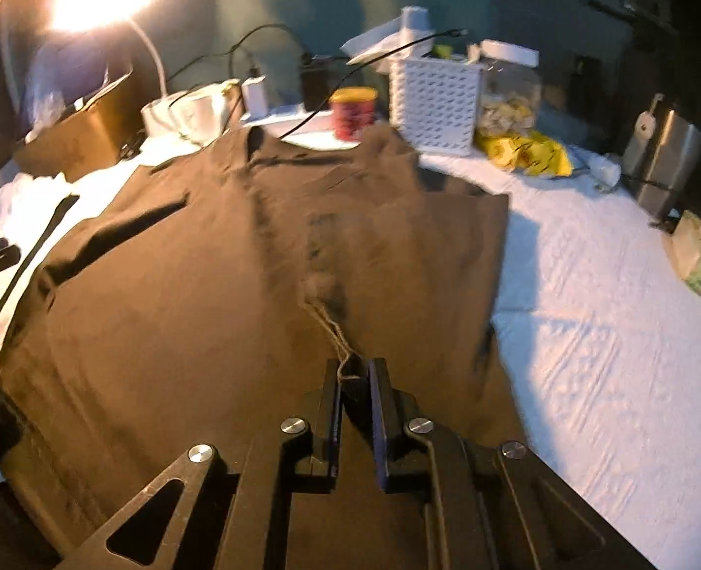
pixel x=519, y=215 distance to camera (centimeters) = 23.8
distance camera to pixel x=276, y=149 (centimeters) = 31.8
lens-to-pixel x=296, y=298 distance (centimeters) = 18.5
